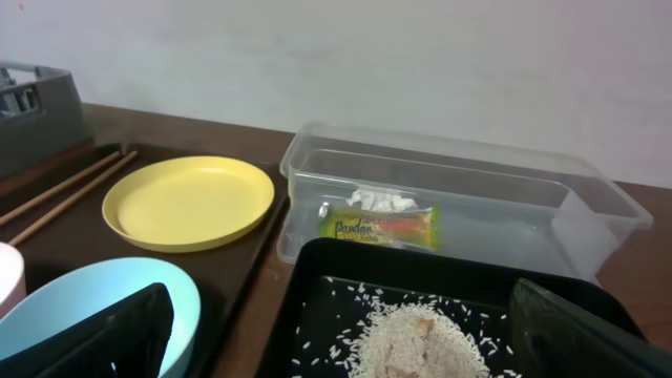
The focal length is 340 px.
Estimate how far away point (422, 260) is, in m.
0.300
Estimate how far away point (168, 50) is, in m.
0.592
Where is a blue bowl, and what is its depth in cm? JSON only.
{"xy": [95, 287], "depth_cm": 25.0}
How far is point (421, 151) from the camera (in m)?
0.392
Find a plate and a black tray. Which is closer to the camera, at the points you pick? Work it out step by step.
Plate: at (190, 203), depth ≈ 40.1 cm
Black tray: at (414, 274), depth ≈ 30.6 cm
Comparison: 30.6 < 40.1
Closer to the camera: black tray
